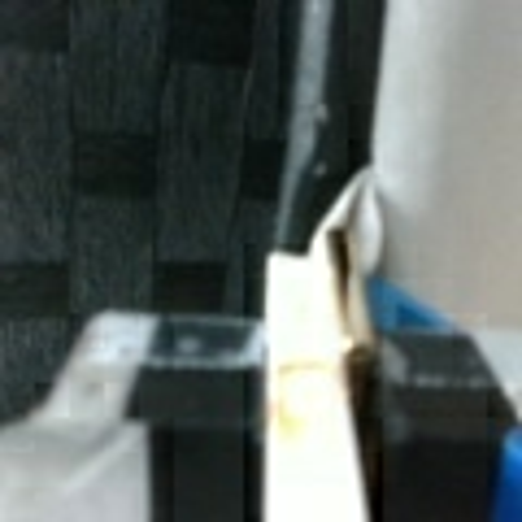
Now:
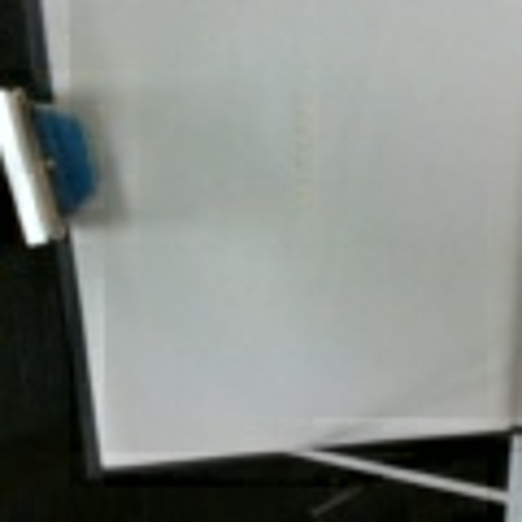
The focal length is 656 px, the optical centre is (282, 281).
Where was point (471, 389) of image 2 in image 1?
out of view
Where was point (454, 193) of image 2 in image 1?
out of view
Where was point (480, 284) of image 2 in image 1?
out of view
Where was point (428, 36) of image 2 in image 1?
out of view
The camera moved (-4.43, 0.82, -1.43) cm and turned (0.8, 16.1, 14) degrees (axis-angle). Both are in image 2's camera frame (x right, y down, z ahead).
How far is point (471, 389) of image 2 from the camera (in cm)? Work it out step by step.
Match in image 1: out of view, so can't triangulate
Estimated depth ≈ 26.6 cm
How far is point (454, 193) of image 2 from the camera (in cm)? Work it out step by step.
Match in image 1: out of view, so can't triangulate
Estimated depth ≈ 24.3 cm
